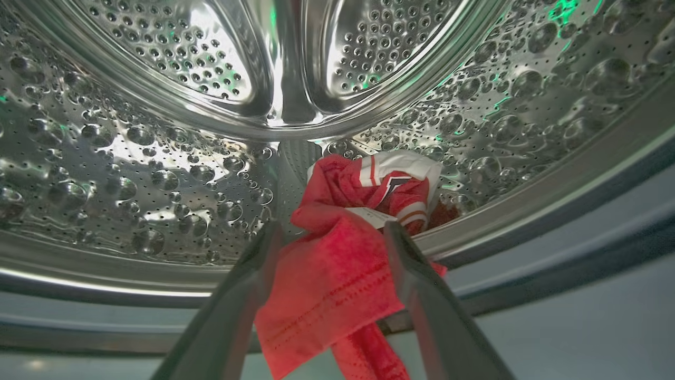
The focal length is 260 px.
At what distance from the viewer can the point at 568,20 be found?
0.210m

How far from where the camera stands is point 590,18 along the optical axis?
0.195 metres

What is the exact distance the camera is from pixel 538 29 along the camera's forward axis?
231 millimetres

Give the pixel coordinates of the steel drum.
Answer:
(132, 147)

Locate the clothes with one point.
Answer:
(338, 285)
